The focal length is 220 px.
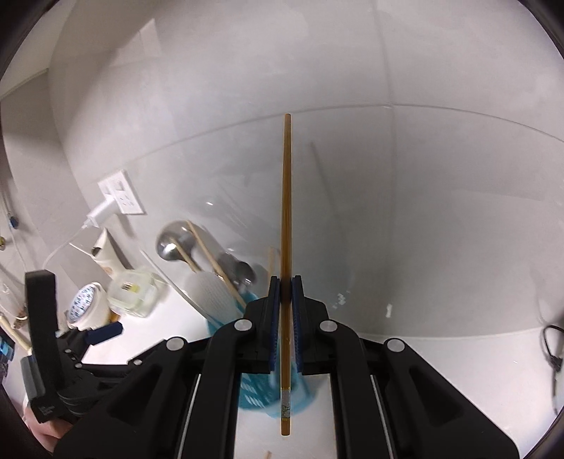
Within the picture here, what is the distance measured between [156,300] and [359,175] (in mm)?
566

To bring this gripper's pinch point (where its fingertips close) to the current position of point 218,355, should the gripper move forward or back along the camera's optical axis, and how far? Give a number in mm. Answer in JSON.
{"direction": "back", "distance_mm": 68}

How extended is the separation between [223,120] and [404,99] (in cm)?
15.5

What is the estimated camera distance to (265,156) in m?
0.190

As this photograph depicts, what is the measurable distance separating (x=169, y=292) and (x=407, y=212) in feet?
1.866

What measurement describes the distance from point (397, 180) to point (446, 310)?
209mm

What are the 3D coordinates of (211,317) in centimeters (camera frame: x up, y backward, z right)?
(-11.7, -26.3, -10.3)

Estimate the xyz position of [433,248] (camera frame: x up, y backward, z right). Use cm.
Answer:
(-1.9, -18.2, 14.6)

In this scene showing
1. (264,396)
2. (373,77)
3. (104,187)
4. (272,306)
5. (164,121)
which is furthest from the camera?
(104,187)

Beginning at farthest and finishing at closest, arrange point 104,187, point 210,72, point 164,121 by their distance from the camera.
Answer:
point 104,187
point 164,121
point 210,72

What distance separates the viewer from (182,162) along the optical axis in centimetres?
22.8

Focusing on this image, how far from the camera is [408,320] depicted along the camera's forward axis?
0.265 metres

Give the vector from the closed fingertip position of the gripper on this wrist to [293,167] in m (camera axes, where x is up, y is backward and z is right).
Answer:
(0.092, -0.057, 0.004)

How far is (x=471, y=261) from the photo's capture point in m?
0.170

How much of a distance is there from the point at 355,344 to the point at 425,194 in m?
0.145

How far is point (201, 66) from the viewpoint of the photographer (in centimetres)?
14.7

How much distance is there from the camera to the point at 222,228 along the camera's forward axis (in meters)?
0.275

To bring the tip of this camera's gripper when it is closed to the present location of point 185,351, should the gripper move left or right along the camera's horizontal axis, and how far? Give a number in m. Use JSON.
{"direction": "left", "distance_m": 0.037}

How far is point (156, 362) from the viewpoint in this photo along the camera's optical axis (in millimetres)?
54

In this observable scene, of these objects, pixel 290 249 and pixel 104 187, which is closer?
pixel 290 249

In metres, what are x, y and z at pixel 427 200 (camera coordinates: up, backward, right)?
(0.026, -0.157, 0.119)

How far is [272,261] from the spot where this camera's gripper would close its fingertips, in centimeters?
15.3

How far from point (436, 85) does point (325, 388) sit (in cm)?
38.6

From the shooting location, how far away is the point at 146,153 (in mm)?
241

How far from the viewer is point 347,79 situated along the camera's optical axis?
12.4cm

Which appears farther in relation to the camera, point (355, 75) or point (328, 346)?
point (355, 75)

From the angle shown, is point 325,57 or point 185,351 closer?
point 185,351
